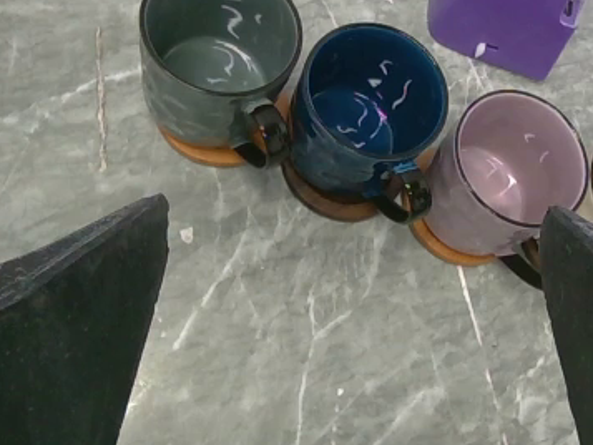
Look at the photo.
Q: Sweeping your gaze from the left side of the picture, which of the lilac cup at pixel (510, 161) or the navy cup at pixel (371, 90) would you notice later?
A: the lilac cup
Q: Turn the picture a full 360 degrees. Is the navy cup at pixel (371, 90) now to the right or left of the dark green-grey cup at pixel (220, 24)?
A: right
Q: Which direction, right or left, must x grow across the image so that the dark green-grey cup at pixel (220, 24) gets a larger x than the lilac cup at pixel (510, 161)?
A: left
